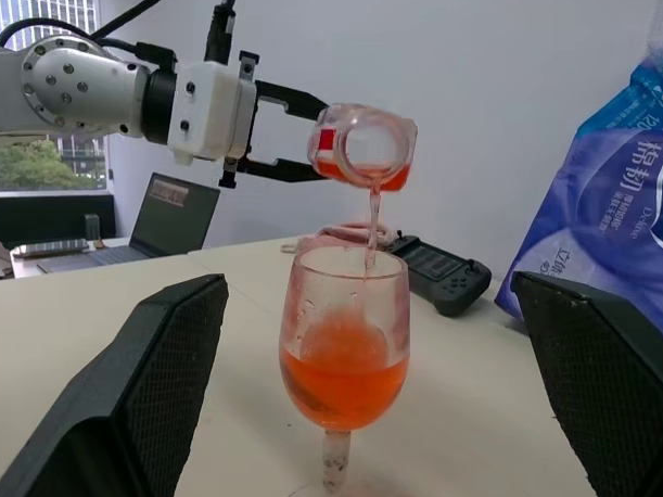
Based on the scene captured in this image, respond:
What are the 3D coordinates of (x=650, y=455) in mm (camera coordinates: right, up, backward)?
(46, -30, -62)

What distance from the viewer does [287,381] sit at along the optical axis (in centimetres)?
22.6

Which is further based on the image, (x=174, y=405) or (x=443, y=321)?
(x=443, y=321)

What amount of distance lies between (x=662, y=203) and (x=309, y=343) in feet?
1.43

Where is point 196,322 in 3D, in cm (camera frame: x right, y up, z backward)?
(-2.6, -1.4, -8.3)

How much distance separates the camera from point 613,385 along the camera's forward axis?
0.225ft

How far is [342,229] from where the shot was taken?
0.83 meters

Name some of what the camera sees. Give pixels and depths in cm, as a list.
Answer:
- drink [345,383]: 21.1 cm

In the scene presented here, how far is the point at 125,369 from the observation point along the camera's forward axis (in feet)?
0.20

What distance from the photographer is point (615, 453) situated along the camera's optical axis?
0.225 ft

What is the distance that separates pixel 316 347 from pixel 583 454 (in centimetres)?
14.4

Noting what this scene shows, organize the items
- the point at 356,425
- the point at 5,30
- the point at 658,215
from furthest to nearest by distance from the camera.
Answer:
the point at 658,215 > the point at 5,30 > the point at 356,425

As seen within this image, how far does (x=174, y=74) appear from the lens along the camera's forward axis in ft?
0.94

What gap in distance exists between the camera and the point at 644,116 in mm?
523

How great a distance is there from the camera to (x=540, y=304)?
9.0 centimetres

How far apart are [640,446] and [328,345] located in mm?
154

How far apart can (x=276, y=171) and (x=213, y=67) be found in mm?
98

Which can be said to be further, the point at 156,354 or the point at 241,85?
the point at 241,85
